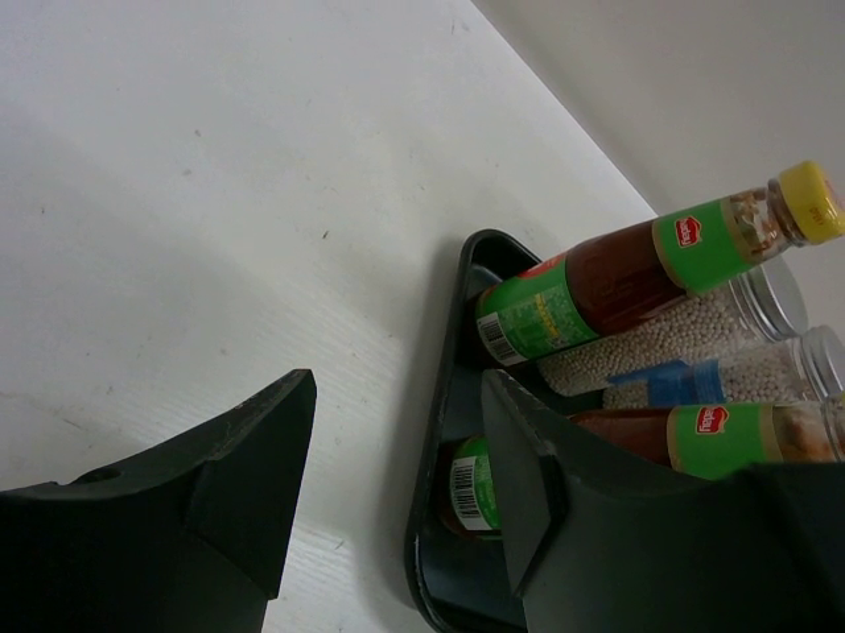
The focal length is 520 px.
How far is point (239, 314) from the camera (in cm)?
23.4
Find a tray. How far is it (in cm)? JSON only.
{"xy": [456, 574], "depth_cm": 26.2}
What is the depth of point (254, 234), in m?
0.25
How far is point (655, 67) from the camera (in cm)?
52.0
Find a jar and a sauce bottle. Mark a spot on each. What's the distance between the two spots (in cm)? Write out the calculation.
Jar: at (758, 309), depth ≈ 26.0 cm
Sauce bottle: at (623, 276), depth ≈ 24.5 cm
Difference in the image plane ≈ 7.7 cm
Depth difference = 26.0 − 24.5 = 1.5 cm
Distance = √(difference in the image plane² + depth difference²) = √(7.7² + 1.5²) = 7.8 cm
